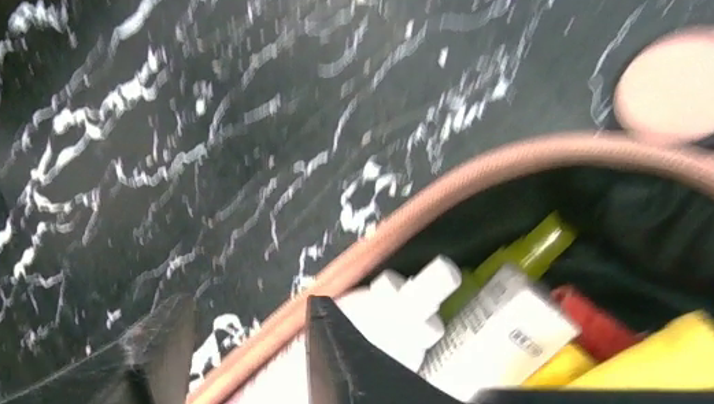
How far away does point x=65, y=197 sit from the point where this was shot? About 433 mm.
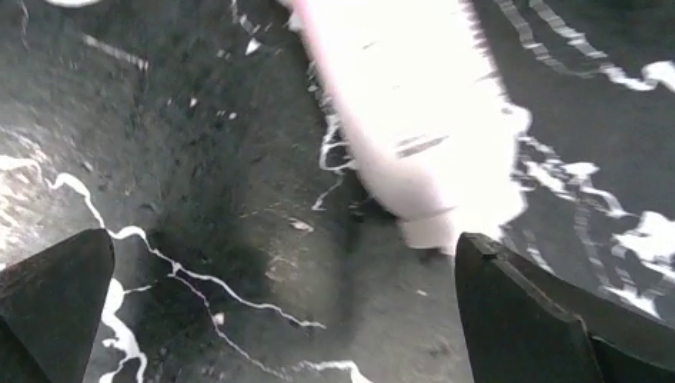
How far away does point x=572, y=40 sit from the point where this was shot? About 210 mm.
